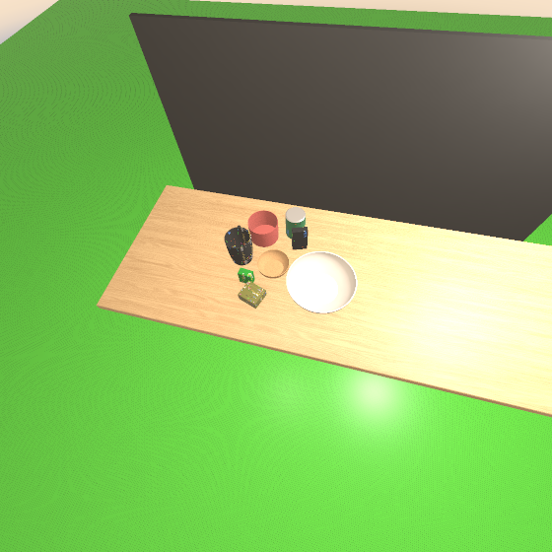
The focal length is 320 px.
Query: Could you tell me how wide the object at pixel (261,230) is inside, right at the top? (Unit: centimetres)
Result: 11.0 cm
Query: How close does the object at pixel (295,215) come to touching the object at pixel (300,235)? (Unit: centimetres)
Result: 2.2 cm
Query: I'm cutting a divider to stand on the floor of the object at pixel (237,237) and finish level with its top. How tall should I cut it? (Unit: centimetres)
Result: 11.9 cm
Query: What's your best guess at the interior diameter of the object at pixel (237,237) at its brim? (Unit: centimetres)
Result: 8.5 cm
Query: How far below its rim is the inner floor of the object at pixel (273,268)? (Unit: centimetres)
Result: 3.6 cm
